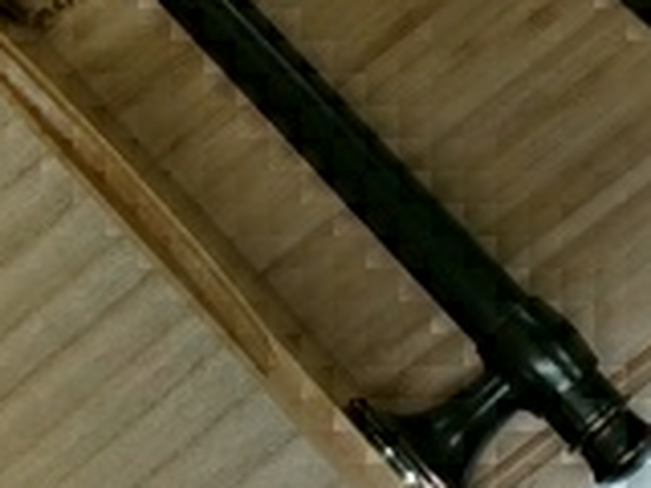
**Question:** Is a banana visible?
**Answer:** no

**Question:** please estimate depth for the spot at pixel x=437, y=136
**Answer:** roughly 43.5 centimetres

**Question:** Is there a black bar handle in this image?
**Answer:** yes

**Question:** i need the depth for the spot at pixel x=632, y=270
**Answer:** roughly 41.3 centimetres

